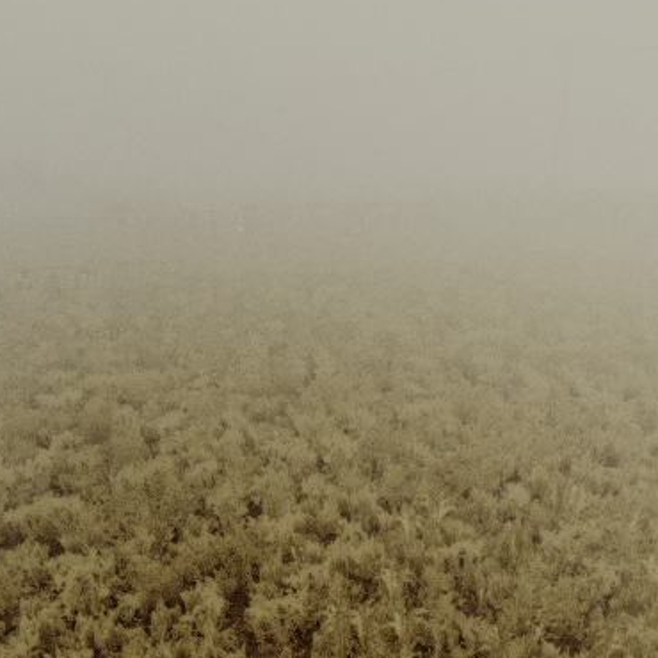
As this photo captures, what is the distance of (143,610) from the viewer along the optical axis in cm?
607

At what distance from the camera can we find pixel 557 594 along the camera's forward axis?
19.0 feet

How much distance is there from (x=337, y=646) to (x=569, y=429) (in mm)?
6151

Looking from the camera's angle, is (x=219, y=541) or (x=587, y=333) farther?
(x=587, y=333)

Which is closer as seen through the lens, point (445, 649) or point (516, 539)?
point (445, 649)

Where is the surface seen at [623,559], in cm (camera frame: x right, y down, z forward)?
(347, 272, 640)

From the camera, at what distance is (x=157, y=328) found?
14.7 m

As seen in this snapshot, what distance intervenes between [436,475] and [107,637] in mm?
4667

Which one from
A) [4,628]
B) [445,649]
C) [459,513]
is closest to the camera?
[445,649]

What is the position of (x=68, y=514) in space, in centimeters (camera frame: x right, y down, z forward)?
(-340, 246, 739)

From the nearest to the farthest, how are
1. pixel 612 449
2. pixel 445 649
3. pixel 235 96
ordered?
pixel 445 649 → pixel 612 449 → pixel 235 96

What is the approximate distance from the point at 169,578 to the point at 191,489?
73.1 inches

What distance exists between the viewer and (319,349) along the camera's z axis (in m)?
13.0

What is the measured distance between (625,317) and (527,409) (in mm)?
7540

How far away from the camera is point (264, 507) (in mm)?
7341

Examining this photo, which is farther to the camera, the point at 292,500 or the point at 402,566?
the point at 292,500

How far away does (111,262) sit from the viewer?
77.7 feet

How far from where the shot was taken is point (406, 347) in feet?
42.0

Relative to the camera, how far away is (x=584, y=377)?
11828 mm

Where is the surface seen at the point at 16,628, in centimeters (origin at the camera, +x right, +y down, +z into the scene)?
(-326, 315, 582)

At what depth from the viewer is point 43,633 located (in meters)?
5.69

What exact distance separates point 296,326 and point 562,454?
8013 mm

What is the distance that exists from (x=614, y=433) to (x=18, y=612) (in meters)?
8.66
